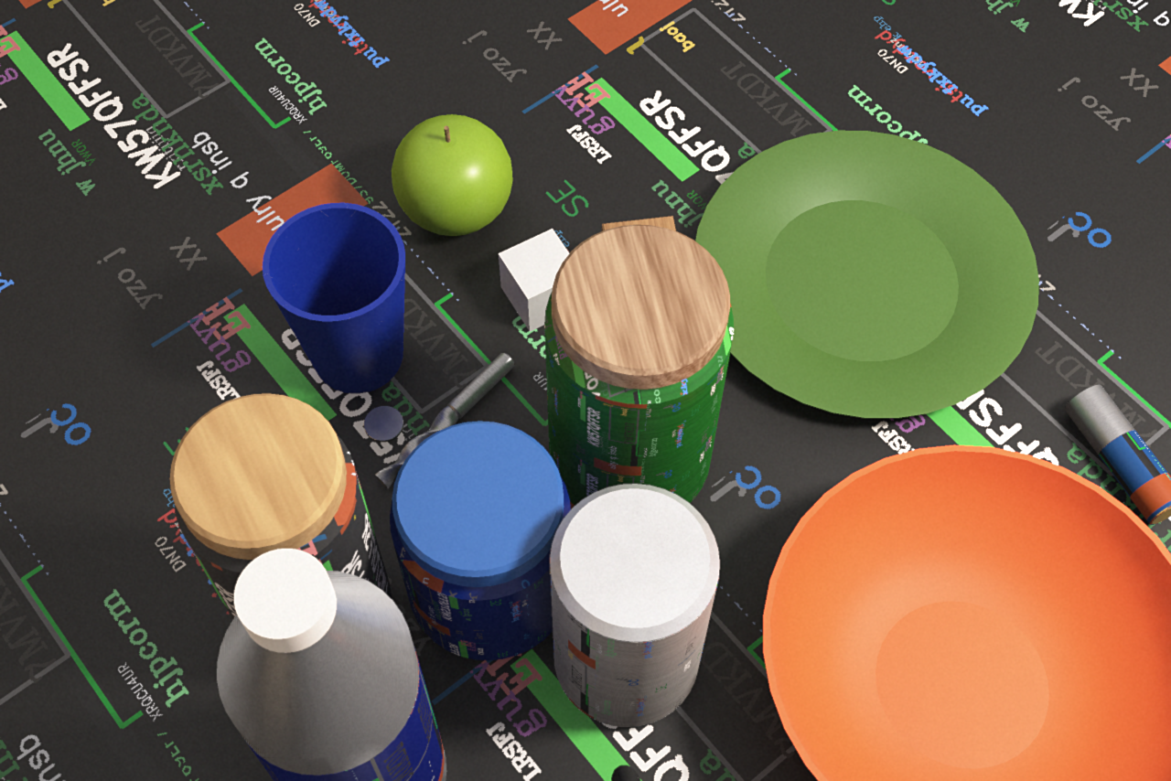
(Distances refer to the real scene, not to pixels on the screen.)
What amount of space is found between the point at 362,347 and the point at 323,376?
4.8cm

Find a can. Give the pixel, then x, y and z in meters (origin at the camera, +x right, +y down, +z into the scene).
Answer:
(631, 602), at (0.018, 0.081, 0.564)

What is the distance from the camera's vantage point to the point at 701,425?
0.639 meters

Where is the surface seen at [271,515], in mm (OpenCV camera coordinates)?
(-116, 46, 548)

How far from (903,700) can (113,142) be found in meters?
0.515

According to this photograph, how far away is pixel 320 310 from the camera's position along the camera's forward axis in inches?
29.35

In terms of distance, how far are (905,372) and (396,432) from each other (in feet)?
0.839

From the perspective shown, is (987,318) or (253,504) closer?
(253,504)

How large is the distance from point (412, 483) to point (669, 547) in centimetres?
11.2

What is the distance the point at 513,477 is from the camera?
0.611 metres

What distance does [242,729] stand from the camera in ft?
1.663

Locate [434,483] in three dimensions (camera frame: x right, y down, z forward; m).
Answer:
(-0.062, 0.038, 0.610)

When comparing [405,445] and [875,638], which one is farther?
[405,445]

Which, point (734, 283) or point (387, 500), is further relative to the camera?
point (734, 283)

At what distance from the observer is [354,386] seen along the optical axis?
73.7 centimetres

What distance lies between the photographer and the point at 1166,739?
629 millimetres

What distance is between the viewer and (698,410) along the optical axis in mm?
622

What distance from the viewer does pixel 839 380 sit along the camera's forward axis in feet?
2.422
